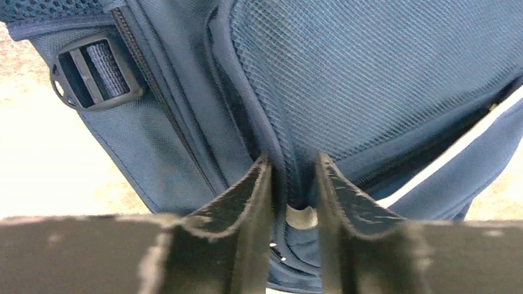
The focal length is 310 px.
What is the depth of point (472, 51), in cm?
16.9
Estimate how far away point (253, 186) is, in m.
0.10
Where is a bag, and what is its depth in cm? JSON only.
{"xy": [363, 54], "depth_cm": 13.7}
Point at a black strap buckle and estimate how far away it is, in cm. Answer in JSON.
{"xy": [96, 77], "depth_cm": 14.6}
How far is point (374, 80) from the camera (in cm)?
14.3
